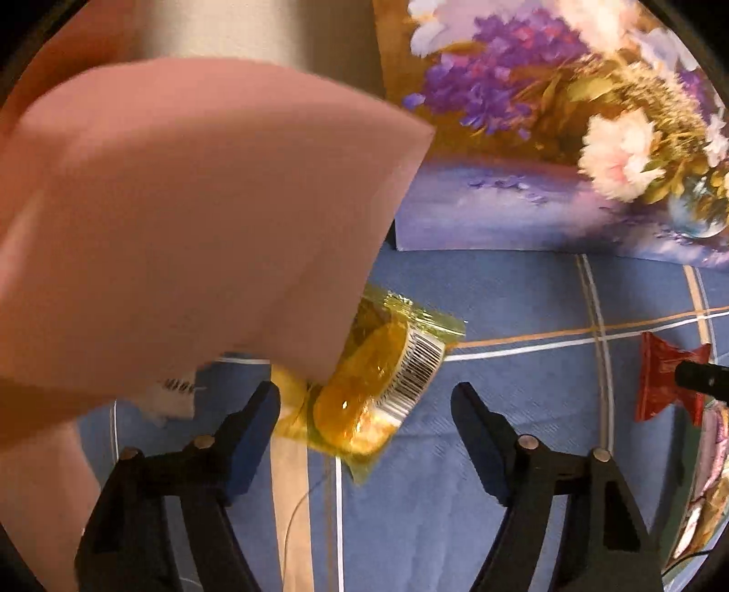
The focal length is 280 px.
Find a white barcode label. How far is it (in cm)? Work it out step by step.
Location: (423, 352)
Opposite edges: (391, 422), (429, 334)
Size in pixels = √((429 − 391)² + (422 − 334)²) = 96 px
Actual size ≈ 4.8 cm
Distance = focal length × actual size ÷ size in pixels = 280 × 4.8 ÷ 96 = 14.0 cm
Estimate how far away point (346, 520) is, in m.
0.14
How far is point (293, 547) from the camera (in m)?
0.14
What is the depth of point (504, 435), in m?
0.07
